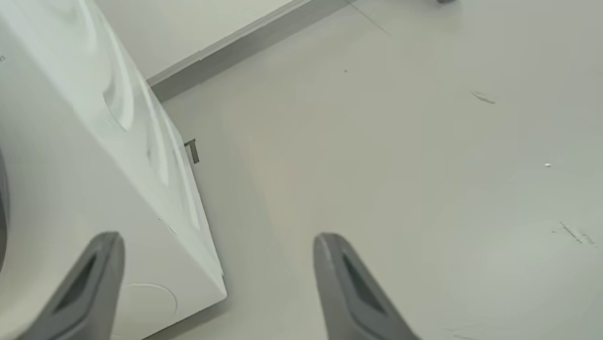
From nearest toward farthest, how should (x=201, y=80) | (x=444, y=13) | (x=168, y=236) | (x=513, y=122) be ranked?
1. (x=168, y=236)
2. (x=513, y=122)
3. (x=444, y=13)
4. (x=201, y=80)

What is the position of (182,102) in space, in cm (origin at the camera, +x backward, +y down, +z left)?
(-100.2, -14.2, 24.6)

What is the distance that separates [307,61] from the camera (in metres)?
0.946

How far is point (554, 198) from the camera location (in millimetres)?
583

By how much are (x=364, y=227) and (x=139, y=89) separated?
0.362m

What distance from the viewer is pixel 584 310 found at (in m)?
0.484

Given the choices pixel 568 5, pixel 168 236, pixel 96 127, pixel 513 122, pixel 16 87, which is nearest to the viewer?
pixel 16 87

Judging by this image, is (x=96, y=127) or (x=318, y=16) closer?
(x=96, y=127)

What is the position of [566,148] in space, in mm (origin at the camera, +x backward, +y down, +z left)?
(-627, -23, -299)

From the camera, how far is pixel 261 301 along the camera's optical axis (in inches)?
23.04

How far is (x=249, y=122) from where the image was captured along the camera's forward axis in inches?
34.35

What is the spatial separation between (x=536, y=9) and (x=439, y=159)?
0.332 m

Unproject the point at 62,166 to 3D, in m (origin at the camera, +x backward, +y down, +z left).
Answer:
(-0.397, -0.005, 0.207)

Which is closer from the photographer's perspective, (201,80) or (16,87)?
(16,87)

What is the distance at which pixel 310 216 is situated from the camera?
66.8 centimetres

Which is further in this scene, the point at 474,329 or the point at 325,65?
the point at 325,65

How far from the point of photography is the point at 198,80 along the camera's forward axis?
3.416ft

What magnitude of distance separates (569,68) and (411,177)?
0.839 ft

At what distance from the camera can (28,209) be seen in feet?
1.334

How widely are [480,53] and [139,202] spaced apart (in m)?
0.582

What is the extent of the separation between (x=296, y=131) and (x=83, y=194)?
0.443m

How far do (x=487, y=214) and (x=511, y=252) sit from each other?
0.184 feet

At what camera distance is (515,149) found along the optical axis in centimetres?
65.1
